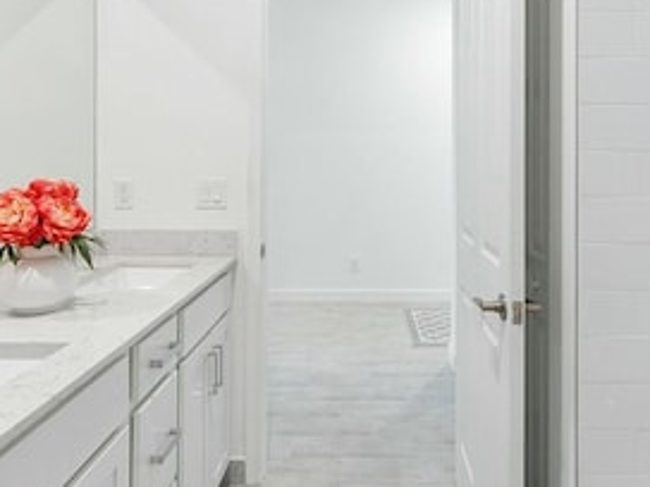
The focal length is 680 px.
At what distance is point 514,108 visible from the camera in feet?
4.81

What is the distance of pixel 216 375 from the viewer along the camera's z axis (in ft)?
7.58

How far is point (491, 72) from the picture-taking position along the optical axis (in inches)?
66.0

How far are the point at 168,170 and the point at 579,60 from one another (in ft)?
5.46

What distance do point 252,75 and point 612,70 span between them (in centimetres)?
148

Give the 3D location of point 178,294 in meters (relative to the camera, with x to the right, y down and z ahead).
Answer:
(-0.38, 0.13, 1.84)

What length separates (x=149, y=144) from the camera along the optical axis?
102 inches

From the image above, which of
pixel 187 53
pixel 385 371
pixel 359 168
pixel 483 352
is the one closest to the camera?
pixel 483 352

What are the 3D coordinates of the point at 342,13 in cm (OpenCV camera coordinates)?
(17, -199, 572)

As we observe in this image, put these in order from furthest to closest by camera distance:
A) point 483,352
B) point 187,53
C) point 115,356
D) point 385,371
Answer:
point 385,371 → point 187,53 → point 483,352 → point 115,356

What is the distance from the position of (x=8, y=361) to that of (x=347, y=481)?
1563 mm

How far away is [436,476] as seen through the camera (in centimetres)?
267

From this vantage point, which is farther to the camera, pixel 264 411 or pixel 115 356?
pixel 264 411

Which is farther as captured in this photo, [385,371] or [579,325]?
[385,371]

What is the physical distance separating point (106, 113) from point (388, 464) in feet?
5.74

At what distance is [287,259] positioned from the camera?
599 cm

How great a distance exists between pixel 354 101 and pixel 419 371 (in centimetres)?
269

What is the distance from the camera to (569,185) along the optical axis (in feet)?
4.77

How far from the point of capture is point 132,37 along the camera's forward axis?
2.56m

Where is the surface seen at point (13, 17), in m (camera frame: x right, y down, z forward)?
(-0.94, -0.69, 2.08)

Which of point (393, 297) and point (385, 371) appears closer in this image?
point (385, 371)

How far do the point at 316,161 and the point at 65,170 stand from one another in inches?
143

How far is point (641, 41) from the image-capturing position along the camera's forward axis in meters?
1.38
